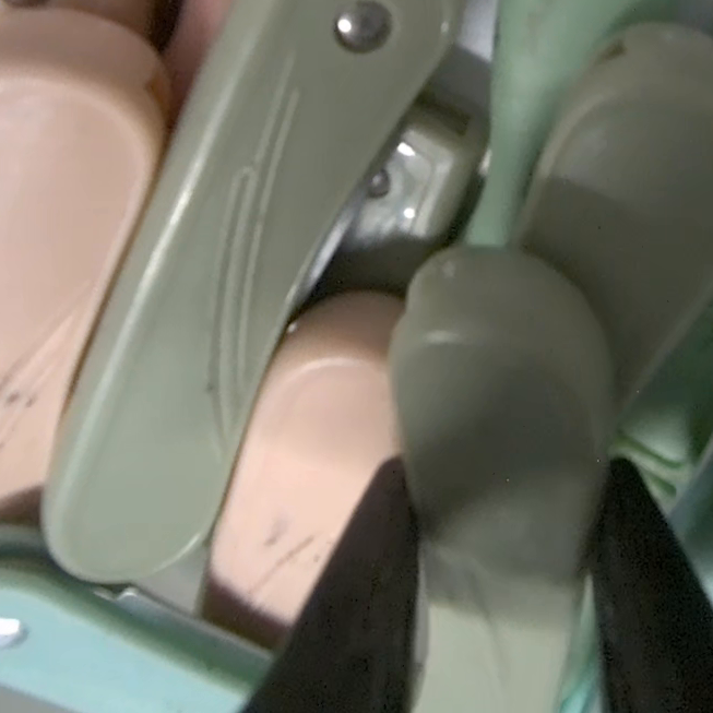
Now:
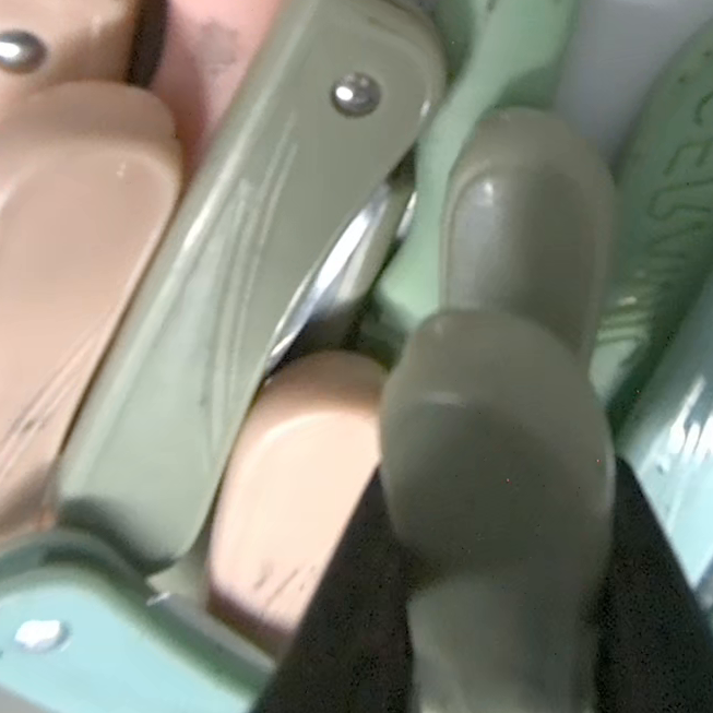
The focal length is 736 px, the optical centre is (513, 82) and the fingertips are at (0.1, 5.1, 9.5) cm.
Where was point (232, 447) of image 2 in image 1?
[245, 424]
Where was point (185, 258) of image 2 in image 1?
[176, 222]
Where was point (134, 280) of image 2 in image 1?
[119, 245]
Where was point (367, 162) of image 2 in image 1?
[378, 107]
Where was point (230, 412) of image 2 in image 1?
[241, 395]
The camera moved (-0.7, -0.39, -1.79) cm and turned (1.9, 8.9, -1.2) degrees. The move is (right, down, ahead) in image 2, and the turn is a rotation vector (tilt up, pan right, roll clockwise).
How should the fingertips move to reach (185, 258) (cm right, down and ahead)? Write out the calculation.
In image 1: (176, 222)
Lens distortion: small
Corrected for the turn = (176, 222) rotated by (-1.9, -8.9, 1.2) degrees = (19, 252)
Parallax in x = 19 - 185 = -166 px
Pixels from centre = 19 - 513 = -494 px
Depth = (focal length * move right - pixels from centre * move ahead) / parallax = (736 * (-0.7) - (-494) * (-1.79)) / (-166) = (-515.2 - 884.26) / (-166) = -1399.46 / (-166) = 8.4 cm
Right of the camera = (x - centre x) * depth / focal length = (185 - 513) * 8.4 / 736 = -3.7 cm
Down from the camera = (y - centre y) * depth / focal length = (258 - 82) * 8.4 / 736 = 2.0 cm
From the fingertips = (right, down, depth) - fingertips = (-3.7, 2.0, 8.4) - (0.1, 5.1, 9.5) = (-3.8, -3.1, -1.1) cm
Is that point where the fingertips would close? no
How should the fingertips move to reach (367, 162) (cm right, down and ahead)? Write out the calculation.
In image 1: (378, 107)
Lens distortion: small
Corrected for the turn = (378, 107) rotated by (-1.9, -8.9, 1.2) degrees = (254, 129)
Parallax in x = 254 - 367 = -113 px
Pixels from centre = 254 - 513 = -259 px
Depth = (focal length * move right - pixels from centre * move ahead) / parallax = (736 * (-0.7) - (-259) * (-1.79)) / (-113) = (-515.2 - 463.61) / (-113) = -978.81 / (-113) = 8.7 cm
Right of the camera = (x - centre x) * depth / focal length = (367 - 513) * 8.7 / 736 = -1.7 cm
Down from the camera = (y - centre y) * depth / focal length = (162 - 82) * 8.7 / 736 = 0.9 cm
From the fingertips = (right, down, depth) - fingertips = (-1.7, 0.9, 8.7) - (0.1, 5.1, 9.5) = (-1.8, -4.2, -0.8) cm
Is that point where the fingertips would close? no
